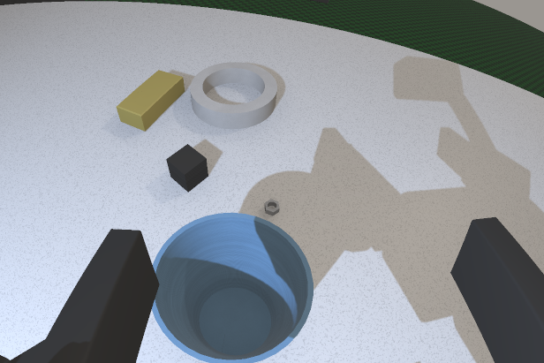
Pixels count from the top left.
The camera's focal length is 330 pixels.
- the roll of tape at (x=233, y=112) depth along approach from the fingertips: 27.5 centimeters.
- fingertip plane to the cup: 10.7 centimeters.
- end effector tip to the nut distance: 22.0 centimeters.
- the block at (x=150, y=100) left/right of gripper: Left.
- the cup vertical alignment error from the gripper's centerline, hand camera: 14.1 centimeters down.
